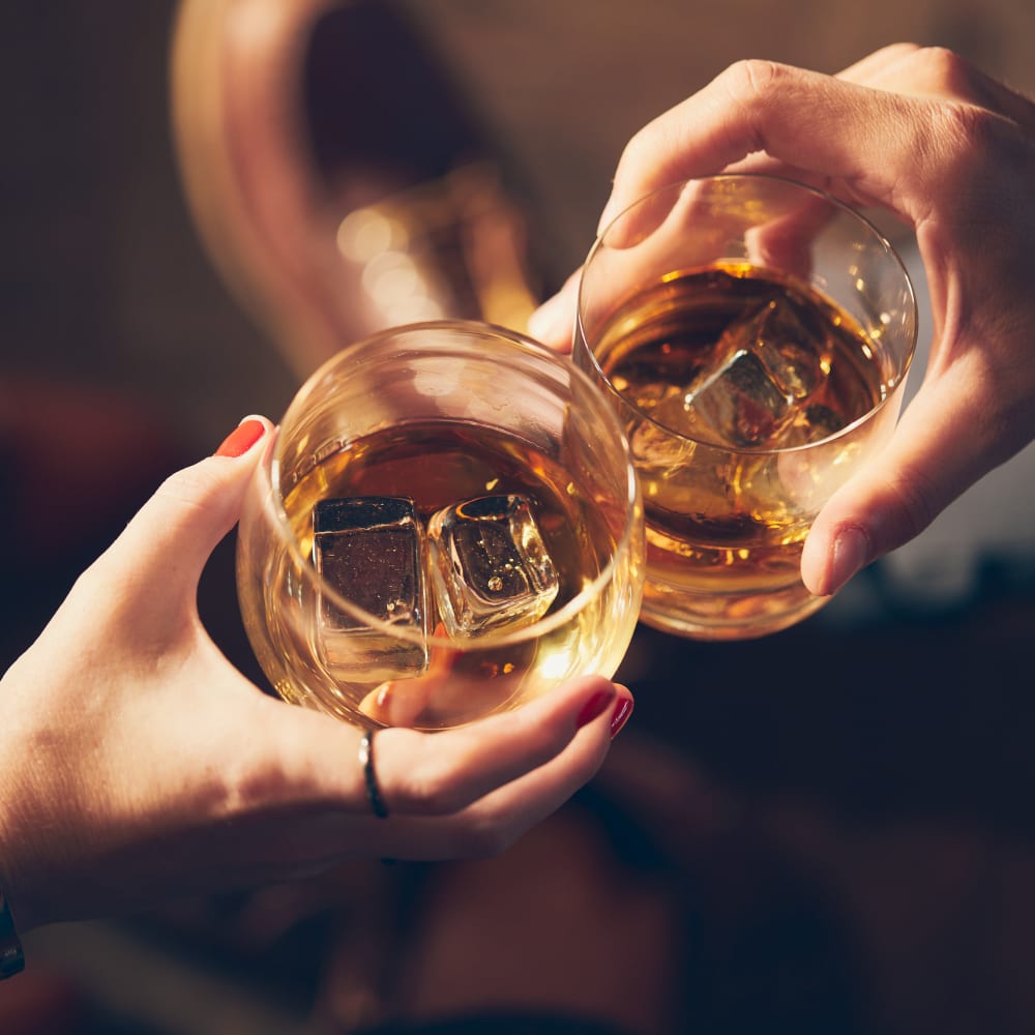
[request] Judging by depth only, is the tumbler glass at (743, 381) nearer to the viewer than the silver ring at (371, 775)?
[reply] no
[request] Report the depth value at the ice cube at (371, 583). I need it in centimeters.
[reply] ~33 cm
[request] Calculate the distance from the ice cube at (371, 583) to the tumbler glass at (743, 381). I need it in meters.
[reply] ~0.10 m
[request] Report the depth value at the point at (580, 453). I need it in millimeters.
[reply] ~349 mm
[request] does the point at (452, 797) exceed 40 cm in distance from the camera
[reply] no
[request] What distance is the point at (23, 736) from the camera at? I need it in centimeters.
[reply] ~34 cm
